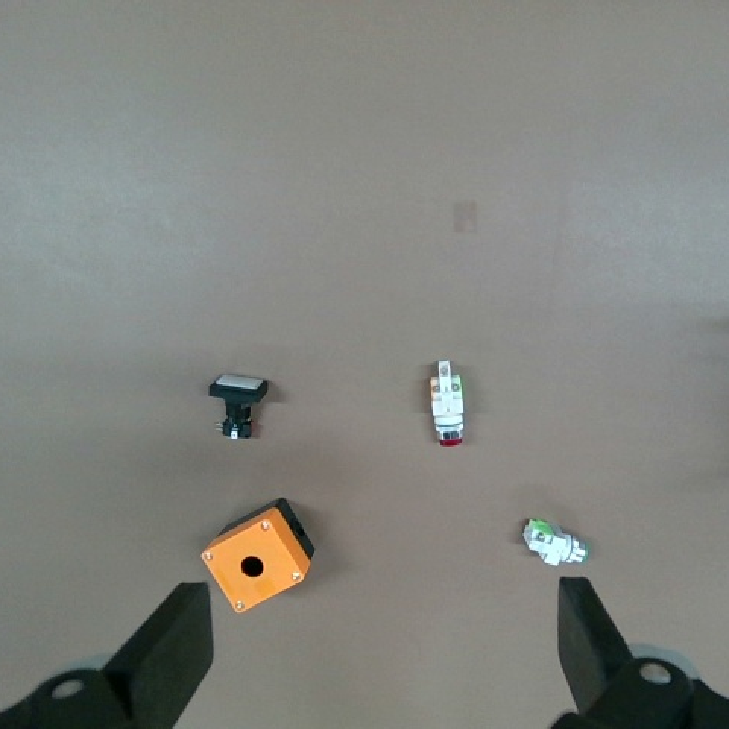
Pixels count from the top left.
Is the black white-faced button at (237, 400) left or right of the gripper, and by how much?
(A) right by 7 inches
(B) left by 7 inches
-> B
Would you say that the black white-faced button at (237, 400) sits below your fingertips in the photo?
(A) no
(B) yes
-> A
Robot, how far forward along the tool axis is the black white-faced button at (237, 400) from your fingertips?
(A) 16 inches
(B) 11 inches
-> A
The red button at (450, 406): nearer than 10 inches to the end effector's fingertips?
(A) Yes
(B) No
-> B
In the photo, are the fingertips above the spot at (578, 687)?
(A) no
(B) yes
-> B
